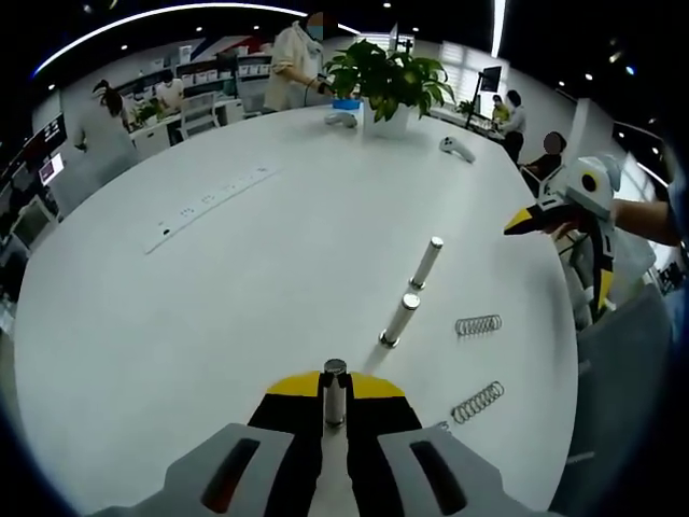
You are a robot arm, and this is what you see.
> Could you figure out which of point (245,316) and point (368,397) is farther away?
point (245,316)
> Distance of point (229,288) from the lens?
8.1 in
> Point (396,214) — depth?
12.2 in
> please estimate depth for point (220,207)
11.8 in
> Quick one: depth of point (180,349)?
6.1 in
> Check: point (431,125) nearer than 70 in to camera? (Y/N)
Y
